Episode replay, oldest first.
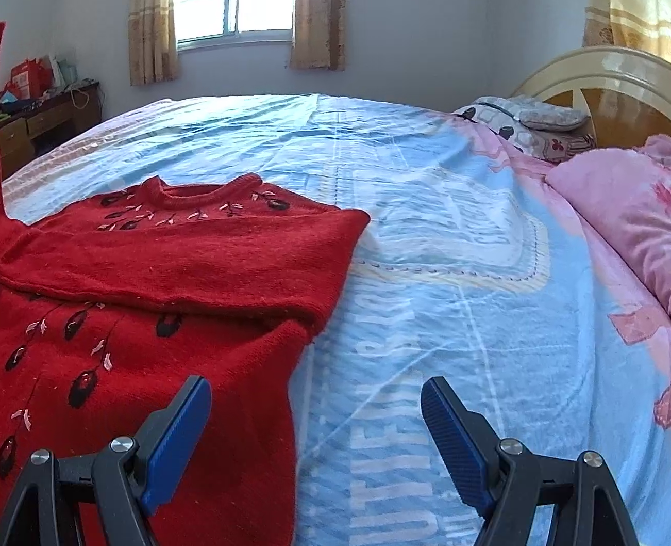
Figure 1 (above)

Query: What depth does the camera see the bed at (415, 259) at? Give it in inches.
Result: 11.7
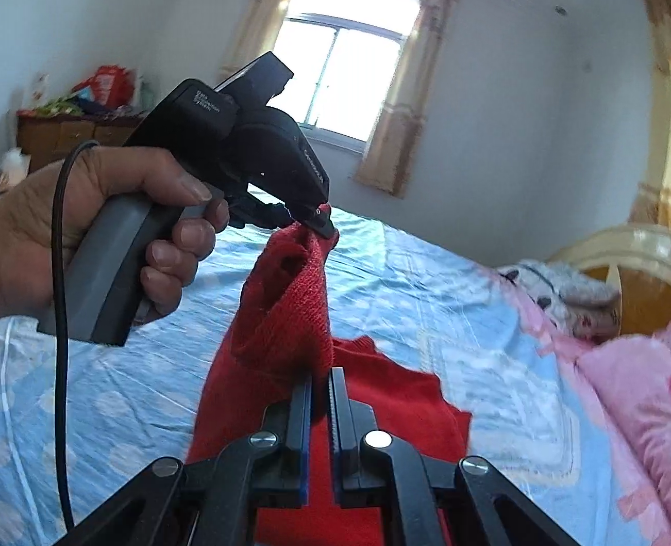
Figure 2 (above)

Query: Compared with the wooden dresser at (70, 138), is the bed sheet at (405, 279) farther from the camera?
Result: No.
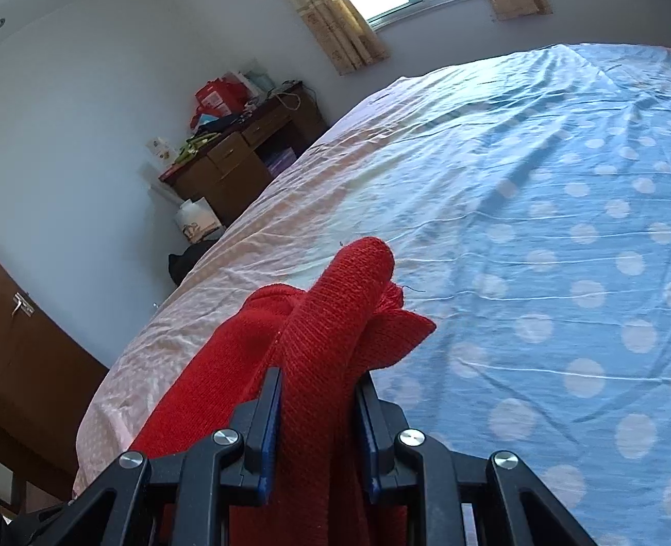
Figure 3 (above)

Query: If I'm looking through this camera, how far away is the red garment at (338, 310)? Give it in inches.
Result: 4.0
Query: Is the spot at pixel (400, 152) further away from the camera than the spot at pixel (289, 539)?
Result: Yes.
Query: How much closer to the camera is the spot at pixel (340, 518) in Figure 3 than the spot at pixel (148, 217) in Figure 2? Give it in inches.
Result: 1.9
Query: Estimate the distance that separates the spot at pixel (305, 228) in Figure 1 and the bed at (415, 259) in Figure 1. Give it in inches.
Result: 4.2
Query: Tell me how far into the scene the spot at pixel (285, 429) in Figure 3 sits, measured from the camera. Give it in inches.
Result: 3.3
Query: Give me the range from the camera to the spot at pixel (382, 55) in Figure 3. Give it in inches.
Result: 66.7
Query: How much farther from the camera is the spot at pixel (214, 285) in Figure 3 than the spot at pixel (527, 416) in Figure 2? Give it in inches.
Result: 5.1
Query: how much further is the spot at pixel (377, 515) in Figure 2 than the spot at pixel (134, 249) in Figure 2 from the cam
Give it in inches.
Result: 2.4
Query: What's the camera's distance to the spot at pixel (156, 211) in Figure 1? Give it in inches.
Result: 13.0
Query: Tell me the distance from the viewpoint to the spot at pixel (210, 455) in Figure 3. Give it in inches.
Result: 2.5
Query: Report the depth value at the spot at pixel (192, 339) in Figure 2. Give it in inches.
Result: 12.2
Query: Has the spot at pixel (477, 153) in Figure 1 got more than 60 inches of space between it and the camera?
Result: No.
